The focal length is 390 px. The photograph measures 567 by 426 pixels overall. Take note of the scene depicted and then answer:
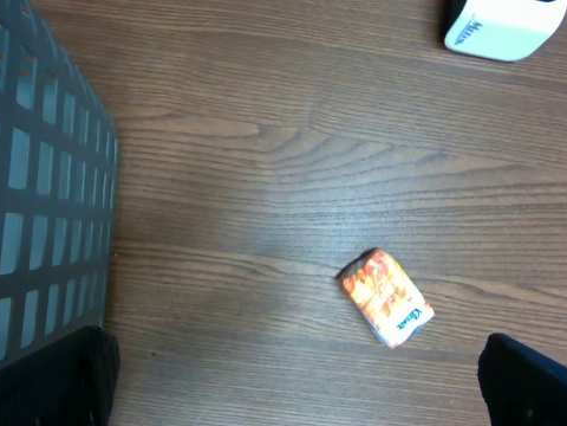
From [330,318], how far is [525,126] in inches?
10.93

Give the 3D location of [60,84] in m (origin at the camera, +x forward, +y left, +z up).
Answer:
(0.209, 0.119, 0.069)

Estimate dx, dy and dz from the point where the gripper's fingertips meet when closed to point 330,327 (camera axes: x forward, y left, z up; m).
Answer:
(0.262, -0.042, -0.073)

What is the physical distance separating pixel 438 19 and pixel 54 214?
1.267ft

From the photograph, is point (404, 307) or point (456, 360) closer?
point (404, 307)

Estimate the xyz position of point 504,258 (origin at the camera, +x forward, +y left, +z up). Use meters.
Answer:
(0.371, -0.220, -0.045)

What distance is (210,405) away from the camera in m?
0.35

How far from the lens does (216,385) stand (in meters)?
0.35

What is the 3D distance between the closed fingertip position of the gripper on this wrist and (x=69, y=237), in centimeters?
18.7

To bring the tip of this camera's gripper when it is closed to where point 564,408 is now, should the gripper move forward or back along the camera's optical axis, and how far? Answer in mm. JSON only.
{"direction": "back", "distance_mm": 30}

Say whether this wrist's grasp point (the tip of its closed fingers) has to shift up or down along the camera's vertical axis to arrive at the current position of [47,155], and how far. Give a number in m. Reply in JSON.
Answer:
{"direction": "up", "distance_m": 0.063}

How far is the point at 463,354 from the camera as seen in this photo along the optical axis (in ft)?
1.19

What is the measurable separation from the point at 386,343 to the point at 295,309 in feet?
0.28

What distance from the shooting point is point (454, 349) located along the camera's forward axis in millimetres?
363

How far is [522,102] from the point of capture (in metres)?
0.38

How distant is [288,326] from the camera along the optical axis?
0.35 meters

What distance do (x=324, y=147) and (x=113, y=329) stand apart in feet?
0.83

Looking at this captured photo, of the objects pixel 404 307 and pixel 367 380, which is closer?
pixel 404 307

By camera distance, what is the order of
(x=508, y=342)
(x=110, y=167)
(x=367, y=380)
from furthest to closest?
(x=367, y=380) → (x=110, y=167) → (x=508, y=342)

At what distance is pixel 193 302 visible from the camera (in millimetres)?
352

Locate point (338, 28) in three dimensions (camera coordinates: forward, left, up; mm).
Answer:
(378, -55, 182)

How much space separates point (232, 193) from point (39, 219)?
0.607 feet

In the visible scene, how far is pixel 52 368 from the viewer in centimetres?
7.5

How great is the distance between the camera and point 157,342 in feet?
1.14

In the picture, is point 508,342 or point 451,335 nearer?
point 508,342

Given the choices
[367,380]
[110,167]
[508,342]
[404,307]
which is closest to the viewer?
[508,342]

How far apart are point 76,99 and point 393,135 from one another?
272 mm
